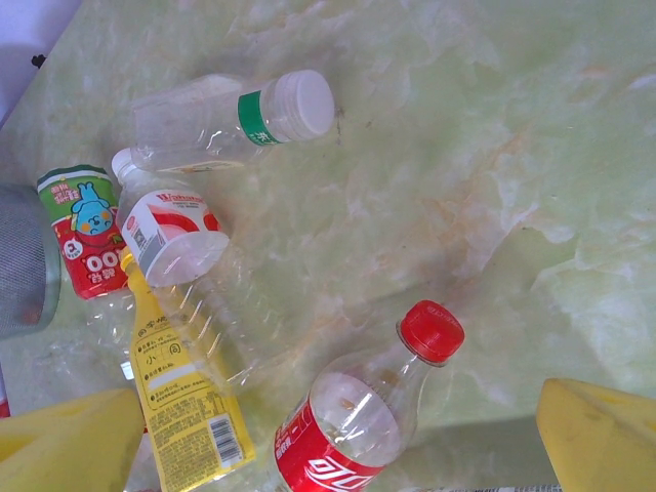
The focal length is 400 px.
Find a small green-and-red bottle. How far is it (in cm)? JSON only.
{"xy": [82, 231], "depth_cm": 36.5}
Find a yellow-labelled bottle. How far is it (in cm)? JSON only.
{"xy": [185, 405], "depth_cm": 28.0}
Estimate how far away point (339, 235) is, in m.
0.273
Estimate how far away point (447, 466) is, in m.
0.239
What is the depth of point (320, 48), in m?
0.273
